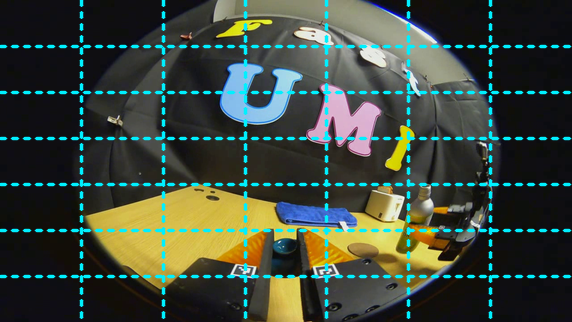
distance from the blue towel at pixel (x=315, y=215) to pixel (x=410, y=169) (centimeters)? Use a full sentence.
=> The distance from the blue towel at pixel (x=315, y=215) to pixel (x=410, y=169) is 75.2 cm.
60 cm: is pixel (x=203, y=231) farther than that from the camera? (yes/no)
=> No.
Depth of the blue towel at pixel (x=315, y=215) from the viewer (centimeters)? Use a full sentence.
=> The camera's distance to the blue towel at pixel (x=315, y=215) comes out to 52.2 cm.
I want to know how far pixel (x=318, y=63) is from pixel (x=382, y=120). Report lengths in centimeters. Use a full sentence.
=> A straight line from pixel (x=318, y=63) to pixel (x=382, y=120) would be 51.5 cm long.
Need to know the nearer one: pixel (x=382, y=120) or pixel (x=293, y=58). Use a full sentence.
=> Pixel (x=382, y=120) and pixel (x=293, y=58) differ in depth, and the closer of them is pixel (x=293, y=58).
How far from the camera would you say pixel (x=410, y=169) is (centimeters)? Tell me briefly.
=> Pixel (x=410, y=169) sits 70.9 cm from the camera.
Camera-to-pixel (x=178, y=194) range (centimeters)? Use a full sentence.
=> Relative to the camera, pixel (x=178, y=194) sits at a depth of 41.3 cm.
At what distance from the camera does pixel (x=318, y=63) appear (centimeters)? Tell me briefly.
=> Pixel (x=318, y=63) is at a depth of 58.4 cm.
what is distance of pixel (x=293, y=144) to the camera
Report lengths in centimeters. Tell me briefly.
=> From the lens, pixel (x=293, y=144) is about 64.0 cm away.
